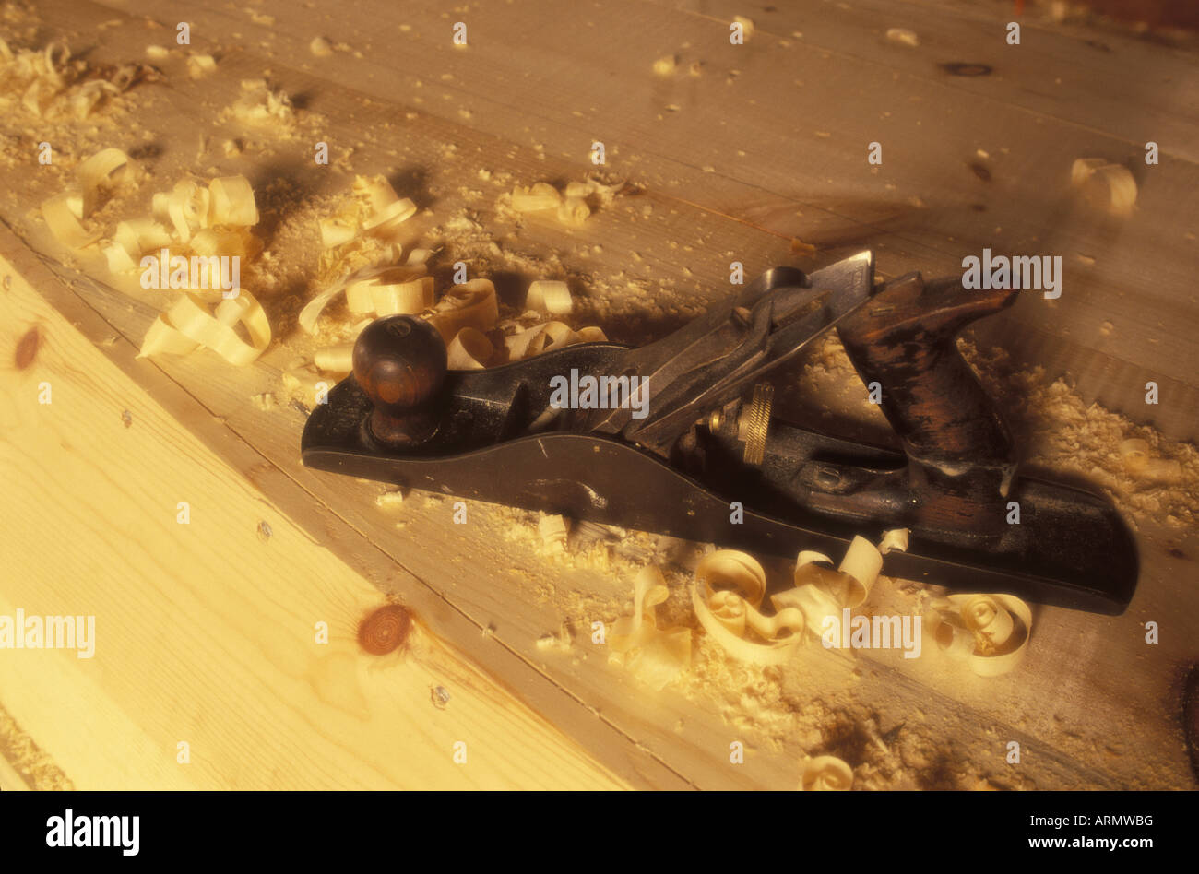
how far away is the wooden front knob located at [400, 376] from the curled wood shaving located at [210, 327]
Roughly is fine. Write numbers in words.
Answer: Thirteen centimetres.
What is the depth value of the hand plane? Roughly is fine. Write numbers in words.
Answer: Fifty-two centimetres.
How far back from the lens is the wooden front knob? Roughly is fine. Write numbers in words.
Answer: Fifty-one centimetres.
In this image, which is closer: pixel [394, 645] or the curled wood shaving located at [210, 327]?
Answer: Pixel [394, 645].
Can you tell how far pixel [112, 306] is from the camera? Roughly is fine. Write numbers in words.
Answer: Sixty-three centimetres.
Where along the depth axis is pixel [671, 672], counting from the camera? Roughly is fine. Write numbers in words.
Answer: Forty-eight centimetres.
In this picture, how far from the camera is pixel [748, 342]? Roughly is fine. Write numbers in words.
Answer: Forty-seven centimetres.
